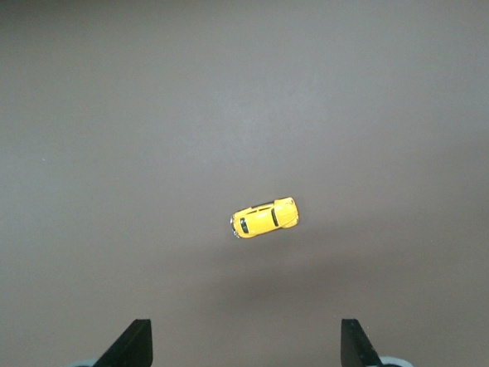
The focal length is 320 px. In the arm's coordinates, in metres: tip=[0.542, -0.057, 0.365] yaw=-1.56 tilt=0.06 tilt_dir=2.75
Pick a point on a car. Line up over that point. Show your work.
Car: at (251, 222)
Spot straight below the gripper: (266, 211)
Gap right in the picture ≈ -0.023 m
Gap up in the picture ≈ -0.016 m
Picture right, in the arm's axes = (cos(yaw), sin(yaw)) = (cos(-1.56), sin(-1.56)) = (0.011, -1.000)
Picture up, in the arm's axes = (-sin(yaw), cos(yaw)) = (1.000, 0.011)
Move = gap right × picture right + gap up × picture up = -0.023 × (0.011, -1.000) + (-0.016) × (1.000, 0.011) = (-0.016, 0.023) m
Goal = tip + move = (0.542, -0.057) + (-0.016, 0.023) = (0.526, -0.034) m
Length of the move = √((-0.016)² + 0.023²) = 0.028 m
Lined up already (within 0.02 m)? 0.028 ≥ 0.02, so no
